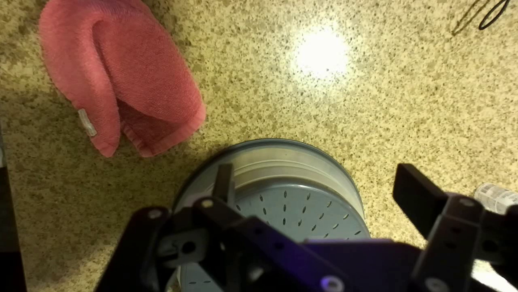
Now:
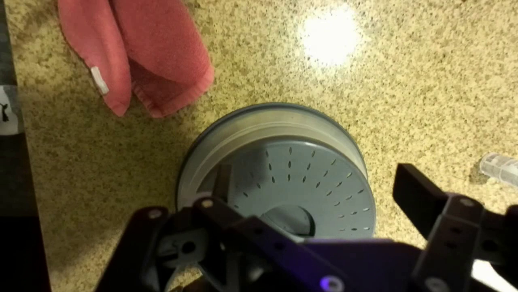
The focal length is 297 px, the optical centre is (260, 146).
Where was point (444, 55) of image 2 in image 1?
[436, 88]
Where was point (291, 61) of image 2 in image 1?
[284, 96]
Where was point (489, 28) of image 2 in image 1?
[479, 61]
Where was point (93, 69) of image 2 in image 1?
[80, 111]
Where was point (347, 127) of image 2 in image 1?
[342, 161]
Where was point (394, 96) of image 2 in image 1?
[388, 129]
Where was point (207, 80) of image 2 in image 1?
[199, 119]
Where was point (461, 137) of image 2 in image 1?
[455, 168]
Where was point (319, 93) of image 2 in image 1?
[312, 128]
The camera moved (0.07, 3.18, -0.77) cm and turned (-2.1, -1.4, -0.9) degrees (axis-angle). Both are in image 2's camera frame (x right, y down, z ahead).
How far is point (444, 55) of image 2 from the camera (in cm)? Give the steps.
Same point in image 1: (436, 88)
Lens distortion: small
Corrected for the turn = (436, 88) rotated by (2.1, 1.4, 0.9) degrees = (448, 79)
Disparity in y = 79 - 55 = 24 px
Pixels from centre = 79 - 146 = -67 px
Depth = (focal length * move down - pixels from centre * move ahead) / disparity = (297 * 3.18 - (-67) * (-0.77)) / 24 = (944.46 - 51.59) / 24 = 892.87 / 24 = 37.2 cm
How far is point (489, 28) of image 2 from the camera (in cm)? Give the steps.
Same point in image 1: (479, 61)
Lens distortion: small
Corrected for the turn = (479, 61) rotated by (2.1, 1.4, 0.9) degrees = (494, 51)
Disparity in y = 51 - 28 = 23 px
Pixels from centre = 51 - 146 = -95 px
Depth = (focal length * move down - pixels from centre * move ahead) / disparity = (297 * 3.18 - (-95) * (-0.77)) / 23 = (944.46 - 73.15) / 23 = 871.31 / 23 = 37.9 cm
